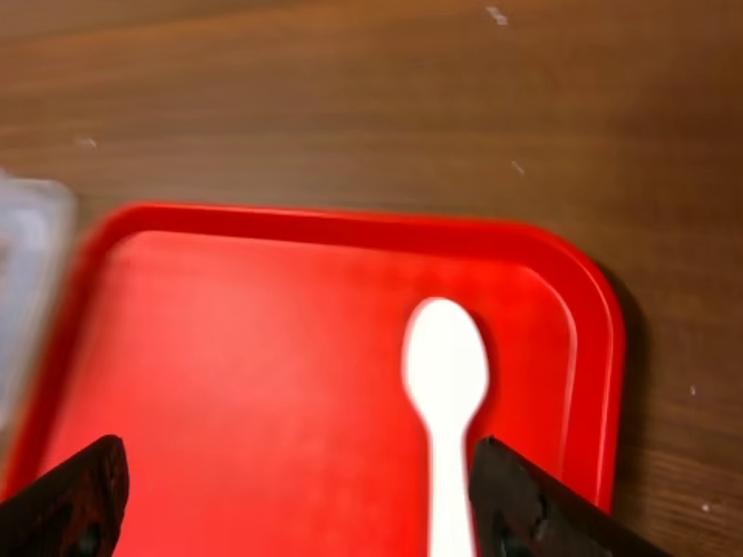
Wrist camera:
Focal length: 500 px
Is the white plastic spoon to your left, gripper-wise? No.
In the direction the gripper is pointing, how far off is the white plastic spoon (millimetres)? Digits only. 108
